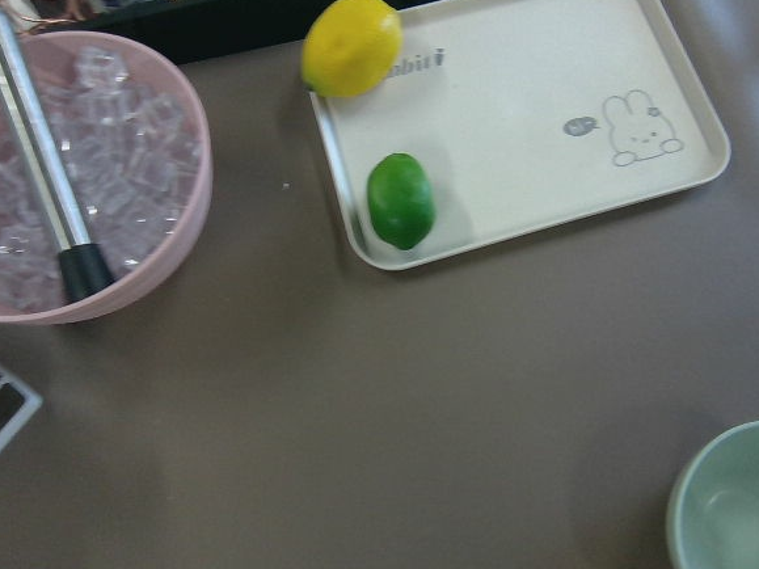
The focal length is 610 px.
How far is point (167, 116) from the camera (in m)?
0.416
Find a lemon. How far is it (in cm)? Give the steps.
Position in the image: (353, 42)
Opposite edges: (311, 27), (390, 67)
Size in the image = √((390 − 311)² + (67 − 27)²) = 89 px
Real size ≈ 6.6 cm
Distance = focal length × real size / size in the image = 610 × 6.6 / 89 = 45.2 cm
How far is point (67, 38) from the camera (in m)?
0.409
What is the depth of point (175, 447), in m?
0.414
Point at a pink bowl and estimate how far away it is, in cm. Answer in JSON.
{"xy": [50, 53], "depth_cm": 41.4}
